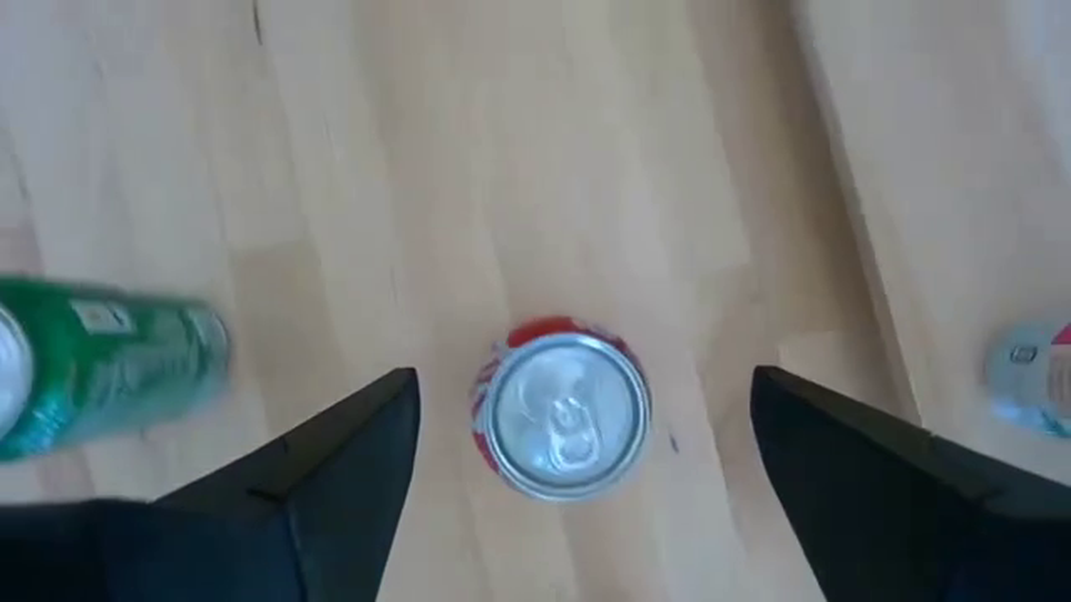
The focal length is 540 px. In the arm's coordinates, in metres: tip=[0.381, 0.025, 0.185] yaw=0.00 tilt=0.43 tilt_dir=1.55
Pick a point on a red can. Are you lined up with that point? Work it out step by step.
Red can: at (563, 415)
Where the gripper would land: (567, 373)
Gap right in the image ≈ -0.001 m
Gap up in the image ≈ -0.014 m
Image right, in the arm's axes = (cos(yaw), sin(yaw)) = (cos(0.00), sin(0.00)) = (1.000, 0.000)
Image up, in the arm's axes = (-sin(yaw), cos(yaw)) = (0.000, 1.000)
Move = gap right × image right + gap up × image up = -0.001 × (1.000, 0.000) + (-0.014) × (0.000, 1.000) = (-0.001, -0.014) m
Target = tip + move = (0.381, 0.025) + (-0.001, -0.014) = (0.380, 0.011) m
Length of the move = √((-0.001)² + (-0.014)²) = 0.014 m
Lined up (within 0.02 m)? 0.014 < 0.02, so yes
